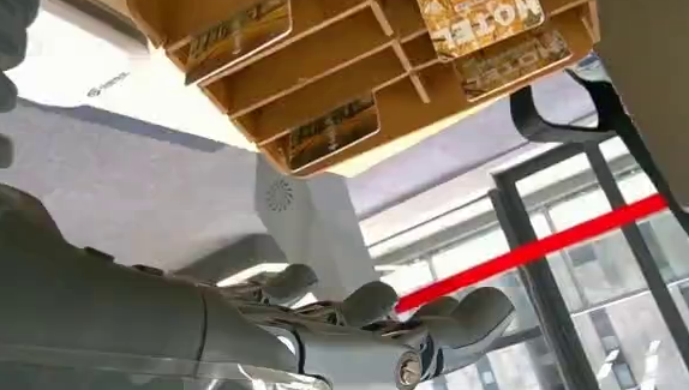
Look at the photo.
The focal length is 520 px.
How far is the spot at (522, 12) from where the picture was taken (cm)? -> Approx. 24.2 cm
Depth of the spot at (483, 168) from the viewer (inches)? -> Approx. 136.6 in
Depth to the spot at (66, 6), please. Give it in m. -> Approx. 0.305 m
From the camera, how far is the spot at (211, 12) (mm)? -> Approx. 247 mm
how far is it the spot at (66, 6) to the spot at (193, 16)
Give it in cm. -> Approx. 10.6 cm
